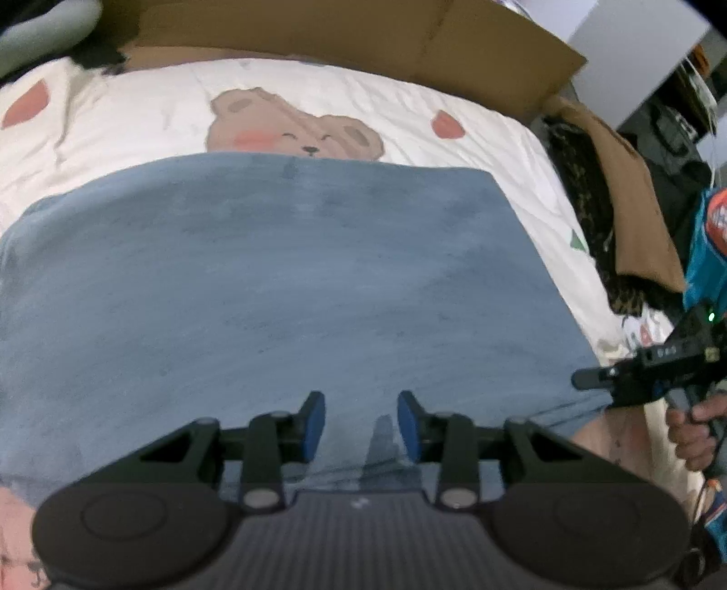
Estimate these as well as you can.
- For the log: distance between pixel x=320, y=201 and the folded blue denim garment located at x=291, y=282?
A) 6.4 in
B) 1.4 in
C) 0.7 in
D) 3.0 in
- D
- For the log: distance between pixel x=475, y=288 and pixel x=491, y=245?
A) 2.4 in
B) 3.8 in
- A
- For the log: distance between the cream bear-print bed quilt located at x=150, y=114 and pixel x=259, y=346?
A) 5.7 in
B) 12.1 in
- B
